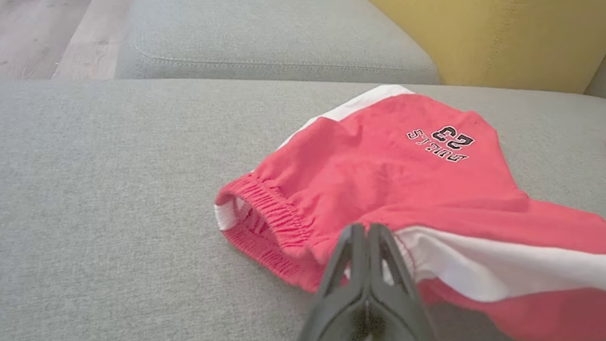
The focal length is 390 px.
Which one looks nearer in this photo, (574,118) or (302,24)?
(574,118)

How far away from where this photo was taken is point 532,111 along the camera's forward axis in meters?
0.50

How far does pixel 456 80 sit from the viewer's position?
0.76 meters

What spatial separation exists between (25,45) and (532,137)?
1570mm

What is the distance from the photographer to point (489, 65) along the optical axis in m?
0.70

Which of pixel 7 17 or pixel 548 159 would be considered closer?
pixel 548 159

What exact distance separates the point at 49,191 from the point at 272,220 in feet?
0.58

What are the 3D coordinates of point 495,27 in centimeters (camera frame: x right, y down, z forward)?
(34.1, -25.6, 66.7)

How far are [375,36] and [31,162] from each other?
60.0 centimetres

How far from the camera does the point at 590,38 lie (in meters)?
0.68

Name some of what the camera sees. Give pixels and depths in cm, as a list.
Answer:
- garment (413,145): 35.2 cm

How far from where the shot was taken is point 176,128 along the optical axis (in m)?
0.38

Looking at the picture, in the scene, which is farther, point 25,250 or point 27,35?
point 27,35

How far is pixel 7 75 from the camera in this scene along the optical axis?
4.088 feet

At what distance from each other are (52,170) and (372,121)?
0.866 ft

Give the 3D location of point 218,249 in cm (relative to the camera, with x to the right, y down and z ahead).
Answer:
(-5.5, 5.2, 26.5)

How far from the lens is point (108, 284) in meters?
0.24

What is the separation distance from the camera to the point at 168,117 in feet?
1.29
